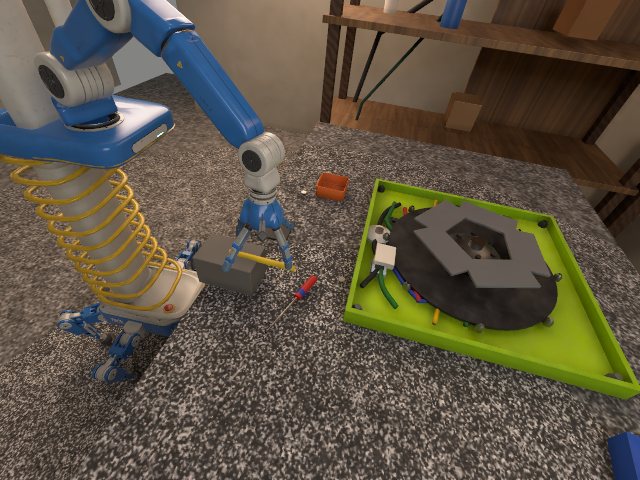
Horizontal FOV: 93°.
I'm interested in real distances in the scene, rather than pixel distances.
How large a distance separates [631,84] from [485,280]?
7.272 ft

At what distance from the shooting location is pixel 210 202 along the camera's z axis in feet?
7.381

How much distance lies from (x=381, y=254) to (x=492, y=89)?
6.662 ft

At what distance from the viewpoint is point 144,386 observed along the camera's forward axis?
2.083ft

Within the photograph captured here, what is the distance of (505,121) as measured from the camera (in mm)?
2317

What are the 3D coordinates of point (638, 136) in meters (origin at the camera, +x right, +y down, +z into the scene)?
(2.300, -0.747, 2.178)

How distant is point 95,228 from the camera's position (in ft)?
3.154

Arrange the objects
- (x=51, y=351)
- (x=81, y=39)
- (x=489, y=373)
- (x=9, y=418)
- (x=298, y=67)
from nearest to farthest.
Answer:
(x=81, y=39) < (x=489, y=373) < (x=9, y=418) < (x=51, y=351) < (x=298, y=67)

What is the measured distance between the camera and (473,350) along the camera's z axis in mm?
728

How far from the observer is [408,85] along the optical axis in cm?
268.9

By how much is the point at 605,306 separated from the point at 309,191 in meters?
1.030

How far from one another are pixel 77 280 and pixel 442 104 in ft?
9.919

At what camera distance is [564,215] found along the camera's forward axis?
1247 millimetres

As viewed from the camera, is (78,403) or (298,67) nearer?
(78,403)

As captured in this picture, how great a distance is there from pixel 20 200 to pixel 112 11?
2.335 meters

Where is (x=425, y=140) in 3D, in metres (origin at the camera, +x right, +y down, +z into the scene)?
(0.696, -0.657, 1.990)

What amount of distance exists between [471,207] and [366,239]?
375 millimetres

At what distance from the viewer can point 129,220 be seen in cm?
108.2

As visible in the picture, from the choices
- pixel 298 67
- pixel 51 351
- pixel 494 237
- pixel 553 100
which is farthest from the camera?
pixel 298 67

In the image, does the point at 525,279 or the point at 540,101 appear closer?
the point at 525,279

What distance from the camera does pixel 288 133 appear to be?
3217mm

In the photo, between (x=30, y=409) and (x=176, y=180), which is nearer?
(x=30, y=409)

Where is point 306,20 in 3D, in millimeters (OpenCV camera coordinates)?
(-115, -1866, 2564)
